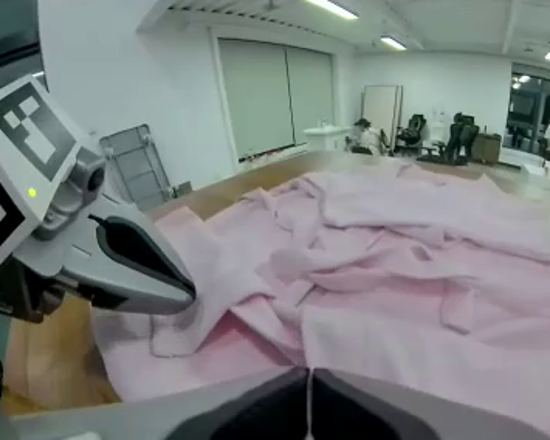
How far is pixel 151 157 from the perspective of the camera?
298.3 centimetres

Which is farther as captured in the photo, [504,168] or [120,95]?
[504,168]

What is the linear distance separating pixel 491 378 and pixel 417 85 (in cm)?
691.3

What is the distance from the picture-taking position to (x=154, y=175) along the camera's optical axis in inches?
119.82

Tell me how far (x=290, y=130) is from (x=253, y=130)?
3.403ft

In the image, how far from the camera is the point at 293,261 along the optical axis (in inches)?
9.02

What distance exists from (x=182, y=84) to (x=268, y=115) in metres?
1.851

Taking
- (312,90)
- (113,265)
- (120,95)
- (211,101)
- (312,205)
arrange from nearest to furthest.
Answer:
(113,265) < (312,205) < (120,95) < (211,101) < (312,90)

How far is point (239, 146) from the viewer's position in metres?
4.234

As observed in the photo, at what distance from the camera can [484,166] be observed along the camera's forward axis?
156.44 inches

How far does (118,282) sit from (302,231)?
0.220m

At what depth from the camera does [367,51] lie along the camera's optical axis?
5.381m

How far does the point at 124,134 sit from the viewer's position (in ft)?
8.934

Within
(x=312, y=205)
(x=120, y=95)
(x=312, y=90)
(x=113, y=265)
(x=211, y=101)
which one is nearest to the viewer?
(x=113, y=265)

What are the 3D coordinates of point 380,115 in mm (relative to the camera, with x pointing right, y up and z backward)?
(2743, 2915, -5744)

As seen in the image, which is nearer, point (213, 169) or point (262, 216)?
point (262, 216)

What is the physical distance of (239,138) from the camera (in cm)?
421.1

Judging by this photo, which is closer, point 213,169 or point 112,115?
point 112,115

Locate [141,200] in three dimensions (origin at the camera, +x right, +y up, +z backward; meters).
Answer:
(-1.762, 0.286, -2.976)

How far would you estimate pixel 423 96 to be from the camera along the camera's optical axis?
494.1 cm

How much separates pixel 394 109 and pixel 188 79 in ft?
16.263

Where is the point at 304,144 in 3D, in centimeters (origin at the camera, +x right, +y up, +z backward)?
(65.2, 175.6, -535.1)

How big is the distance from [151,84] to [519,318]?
3.838m
